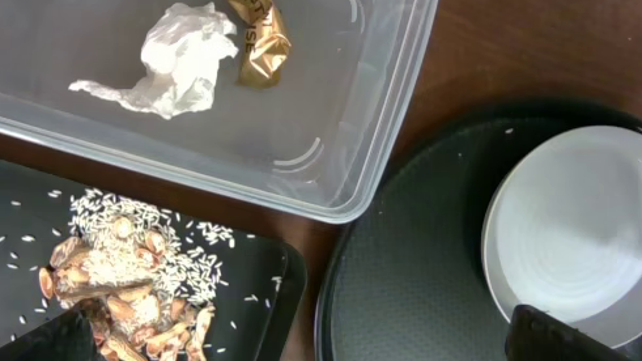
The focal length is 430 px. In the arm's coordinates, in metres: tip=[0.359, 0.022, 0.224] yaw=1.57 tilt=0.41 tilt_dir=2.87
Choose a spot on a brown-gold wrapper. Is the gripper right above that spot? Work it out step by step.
Brown-gold wrapper: pixel (267, 39)
Spot straight below the gripper: (267, 205)
Offset right in the picture ≈ -0.002 m
Offset up in the picture ≈ 0.116 m
Picture right, in the arm's axes = (cos(yaw), sin(yaw)) = (cos(1.57), sin(1.57)) = (0.001, 1.000)
Picture up, in the arm's axes = (-sin(yaw), cos(yaw)) = (-1.000, 0.001)
Move = offset right × picture right + offset up × picture up = -0.002 × (0.001, 1.000) + 0.116 × (-1.000, 0.001) = (-0.116, -0.002) m
New position = tip + move = (0.359, 0.022) + (-0.116, -0.002) = (0.243, 0.020) m
Distance to move = √((-0.116)² + (-0.002)²) = 0.116 m
Lined up (within 0.02 m)? 0.116 ≥ 0.02, so no
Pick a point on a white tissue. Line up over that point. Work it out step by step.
White tissue: pixel (186, 47)
Spot straight below the gripper: (267, 205)
Offset right in the picture ≈ -0.052 m
Offset up in the picture ≈ 0.104 m
Picture right, in the arm's axes = (cos(yaw), sin(yaw)) = (cos(1.57), sin(1.57)) = (0.001, 1.000)
Picture up, in the arm's axes = (-sin(yaw), cos(yaw)) = (-1.000, 0.001)
Move = offset right × picture right + offset up × picture up = -0.052 × (0.001, 1.000) + 0.104 × (-1.000, 0.001) = (-0.104, -0.052) m
New position = tip + move = (0.359, 0.022) + (-0.104, -0.052) = (0.255, -0.030) m
Distance to move = √((-0.104)² + (-0.052)²) = 0.116 m
Lined up before moving (within 0.02 m)? 0.116 ≥ 0.02, so no
